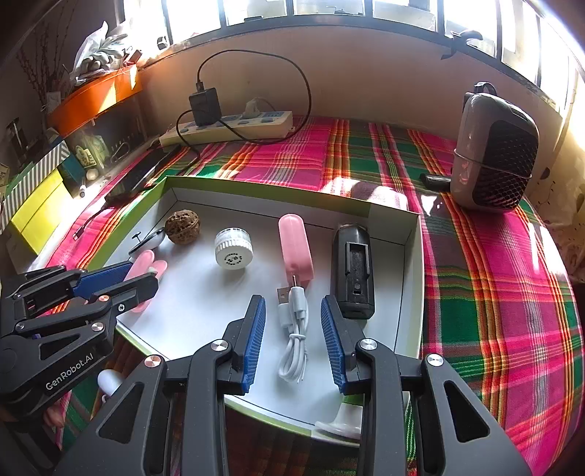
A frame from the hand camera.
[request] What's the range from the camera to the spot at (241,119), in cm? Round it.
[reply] Somewhere near 34 centimetres.
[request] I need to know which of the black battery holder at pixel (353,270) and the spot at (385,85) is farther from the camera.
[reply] The spot at (385,85) lies farther out.
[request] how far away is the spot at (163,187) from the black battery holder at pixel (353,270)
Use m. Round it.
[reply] The distance is about 0.20 metres.
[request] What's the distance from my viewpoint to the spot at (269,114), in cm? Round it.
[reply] The camera is 34 centimetres from the spot at (269,114).
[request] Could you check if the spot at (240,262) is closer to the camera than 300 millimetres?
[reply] Yes.
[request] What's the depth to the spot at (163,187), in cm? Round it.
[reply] Approximately 20 centimetres.
